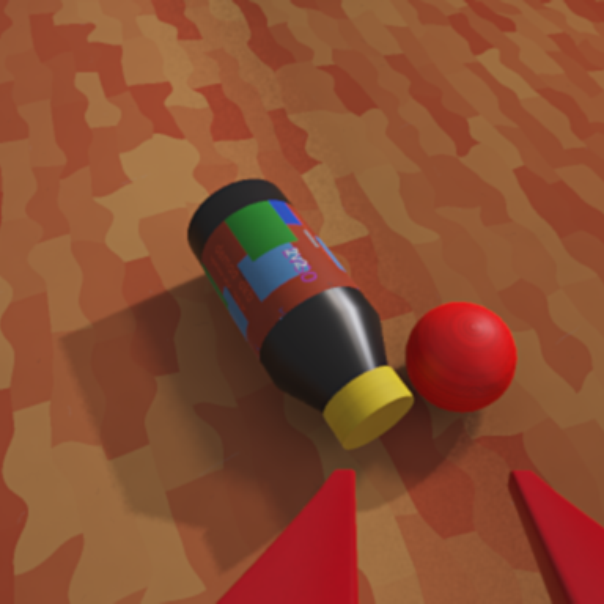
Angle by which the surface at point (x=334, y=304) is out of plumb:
81 degrees
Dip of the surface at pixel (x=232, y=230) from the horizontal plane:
29 degrees
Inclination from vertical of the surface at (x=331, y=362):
55 degrees
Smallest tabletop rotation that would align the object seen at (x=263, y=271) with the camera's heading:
31 degrees
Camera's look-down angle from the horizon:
54 degrees
